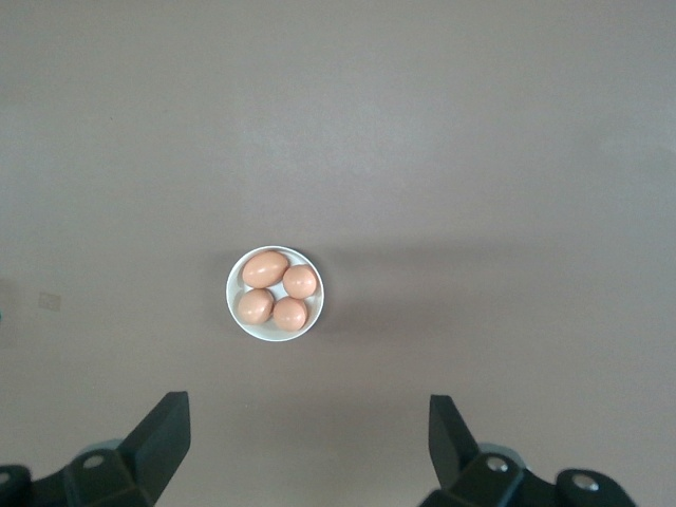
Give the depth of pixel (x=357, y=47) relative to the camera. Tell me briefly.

Around 19.6 in.

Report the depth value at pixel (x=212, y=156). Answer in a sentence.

Pixel (x=212, y=156) sits about 20.5 in away.

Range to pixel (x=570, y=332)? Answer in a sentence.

Its depth is about 21.2 in.

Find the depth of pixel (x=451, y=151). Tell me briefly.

About 20.2 in.

